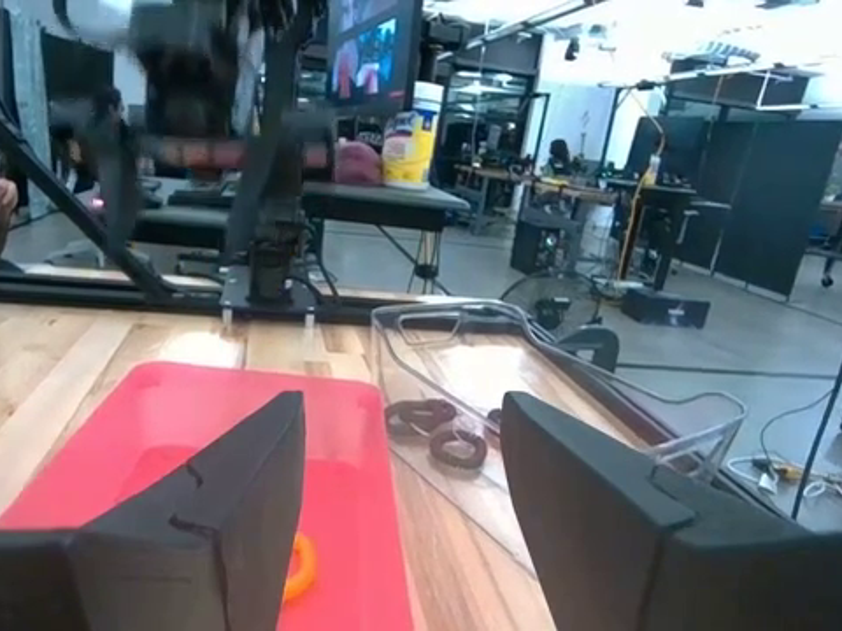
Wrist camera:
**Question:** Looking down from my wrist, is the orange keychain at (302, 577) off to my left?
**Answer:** Yes.

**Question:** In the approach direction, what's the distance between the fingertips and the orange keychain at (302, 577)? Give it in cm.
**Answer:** 16.1 cm.

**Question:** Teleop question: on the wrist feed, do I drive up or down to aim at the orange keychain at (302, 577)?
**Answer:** Down.

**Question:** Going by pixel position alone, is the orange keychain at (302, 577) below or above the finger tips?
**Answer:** Below.

